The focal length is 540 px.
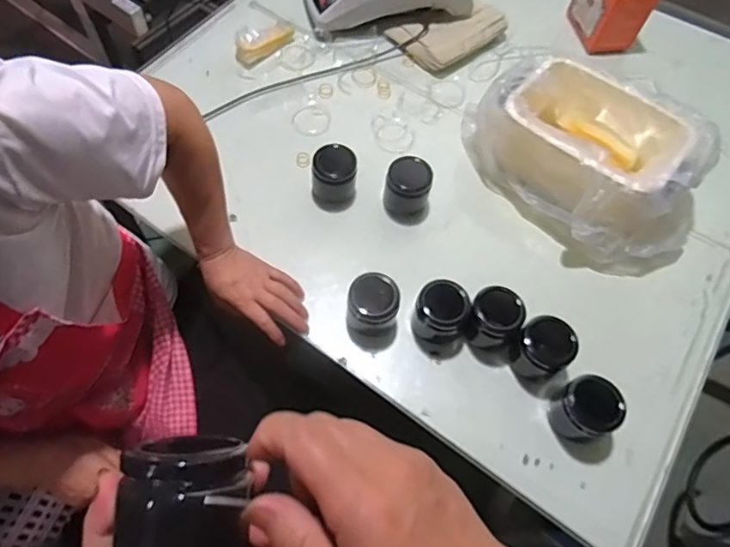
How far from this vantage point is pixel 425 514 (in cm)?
23.3

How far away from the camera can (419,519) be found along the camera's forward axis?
0.23m

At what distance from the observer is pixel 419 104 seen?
3.086 ft

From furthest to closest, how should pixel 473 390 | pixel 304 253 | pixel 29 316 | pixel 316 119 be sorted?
pixel 316 119
pixel 304 253
pixel 473 390
pixel 29 316

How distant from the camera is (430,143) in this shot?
90.7 cm

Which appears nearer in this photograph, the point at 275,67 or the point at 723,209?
the point at 723,209

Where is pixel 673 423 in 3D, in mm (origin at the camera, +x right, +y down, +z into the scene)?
(380, 182, 724)

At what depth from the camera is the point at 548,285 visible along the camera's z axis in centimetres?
80.2

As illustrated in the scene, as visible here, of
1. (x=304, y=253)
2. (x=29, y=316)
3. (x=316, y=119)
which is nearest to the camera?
(x=29, y=316)

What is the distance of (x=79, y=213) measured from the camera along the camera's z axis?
0.58 m

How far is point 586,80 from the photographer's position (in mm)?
836

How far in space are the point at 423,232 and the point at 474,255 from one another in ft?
0.27

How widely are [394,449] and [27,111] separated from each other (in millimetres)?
366

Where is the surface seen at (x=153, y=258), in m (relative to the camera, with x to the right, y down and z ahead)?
(-0.311, -0.023, 0.778)

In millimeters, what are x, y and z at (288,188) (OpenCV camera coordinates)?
(-122, -136, 848)

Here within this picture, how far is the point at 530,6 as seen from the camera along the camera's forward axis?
1063 millimetres

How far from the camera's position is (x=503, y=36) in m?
1.01

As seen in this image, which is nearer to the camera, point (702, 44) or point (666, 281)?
point (666, 281)

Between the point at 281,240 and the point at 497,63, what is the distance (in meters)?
0.53

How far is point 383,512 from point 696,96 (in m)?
1.04

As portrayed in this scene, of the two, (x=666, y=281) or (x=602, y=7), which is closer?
(x=666, y=281)

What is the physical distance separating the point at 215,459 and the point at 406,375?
0.48m

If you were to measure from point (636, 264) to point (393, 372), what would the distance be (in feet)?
1.27
